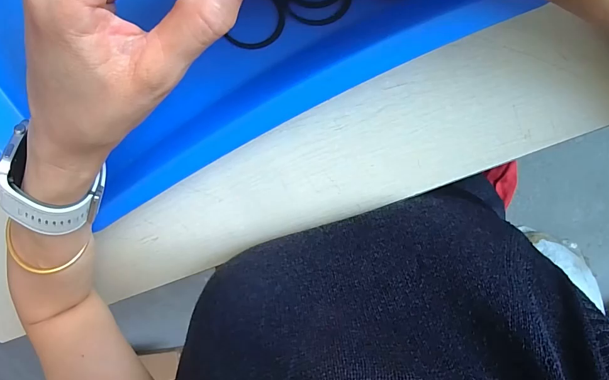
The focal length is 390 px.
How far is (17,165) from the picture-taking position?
16.6cm

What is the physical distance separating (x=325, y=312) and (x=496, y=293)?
0.295 ft

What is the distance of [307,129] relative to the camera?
0.23 metres

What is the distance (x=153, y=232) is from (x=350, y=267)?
0.533 feet

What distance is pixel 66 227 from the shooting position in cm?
18.3

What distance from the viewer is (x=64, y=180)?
0.16m

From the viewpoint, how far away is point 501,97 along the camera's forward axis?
0.668 feet

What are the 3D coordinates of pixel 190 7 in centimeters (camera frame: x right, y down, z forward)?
(-3.6, -6.3, 11.7)

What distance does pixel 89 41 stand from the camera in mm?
109

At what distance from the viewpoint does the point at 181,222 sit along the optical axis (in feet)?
0.92

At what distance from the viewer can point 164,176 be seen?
0.21 meters

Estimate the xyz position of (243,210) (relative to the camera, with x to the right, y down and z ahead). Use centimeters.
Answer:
(-4.3, 1.4, 27.0)

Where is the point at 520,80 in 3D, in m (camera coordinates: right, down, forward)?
(0.127, -0.068, 0.196)

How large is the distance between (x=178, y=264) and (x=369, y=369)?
198 millimetres

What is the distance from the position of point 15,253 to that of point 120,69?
0.566 feet

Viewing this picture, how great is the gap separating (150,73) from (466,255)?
168mm

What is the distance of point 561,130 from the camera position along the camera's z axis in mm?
206
